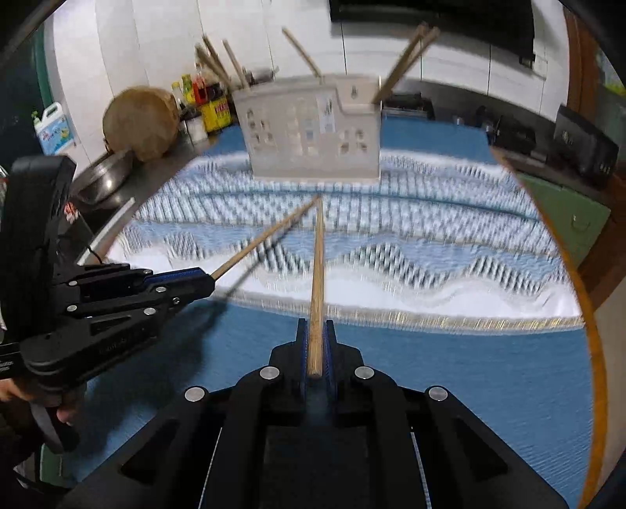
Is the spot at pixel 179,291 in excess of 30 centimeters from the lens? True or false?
False
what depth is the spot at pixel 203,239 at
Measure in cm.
It's roughly 28 centimeters from the lens.
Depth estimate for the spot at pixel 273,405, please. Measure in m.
Approximately 0.07 meters.
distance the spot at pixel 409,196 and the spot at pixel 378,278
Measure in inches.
5 inches
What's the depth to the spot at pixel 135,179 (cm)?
I'd estimate 57 centimeters.
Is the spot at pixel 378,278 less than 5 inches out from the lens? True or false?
False
